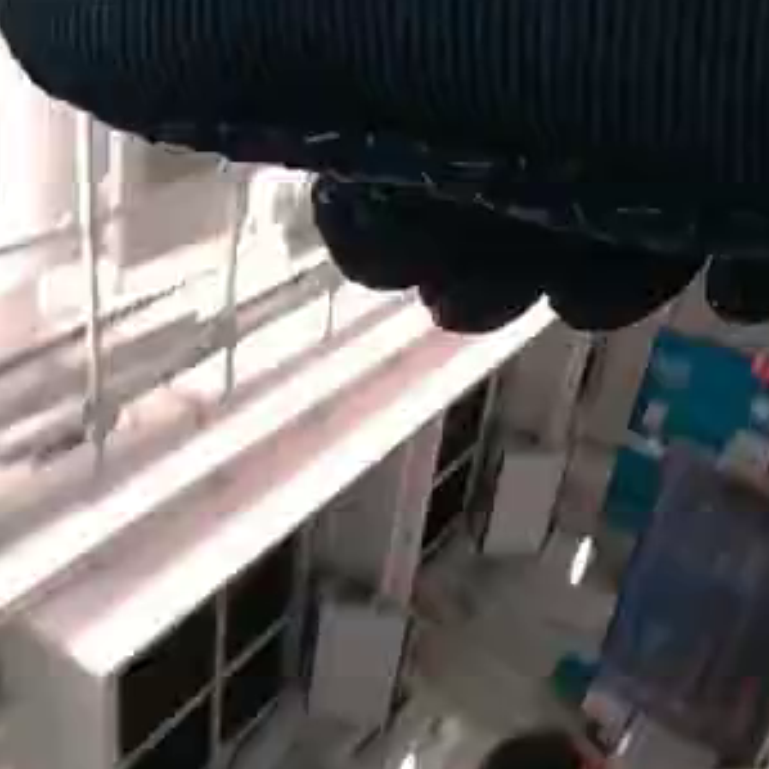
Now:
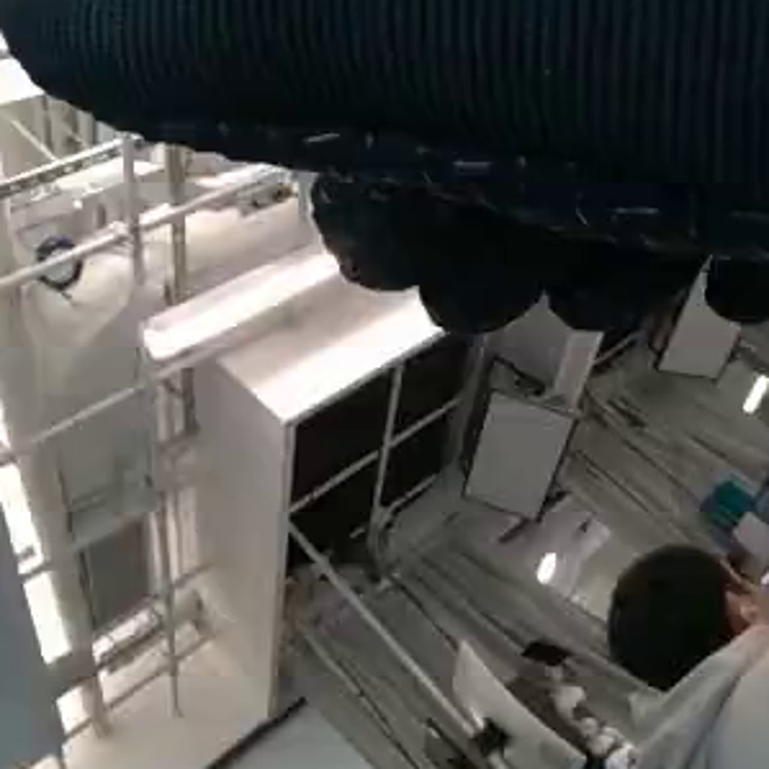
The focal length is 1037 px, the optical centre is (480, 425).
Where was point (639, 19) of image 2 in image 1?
on the gripper
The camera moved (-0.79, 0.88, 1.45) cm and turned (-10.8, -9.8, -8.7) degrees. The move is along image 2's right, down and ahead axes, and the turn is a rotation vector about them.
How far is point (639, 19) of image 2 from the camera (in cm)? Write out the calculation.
Same point in image 1: it moves with the camera, so can't triangulate
Estimated depth ~ 6.5 cm
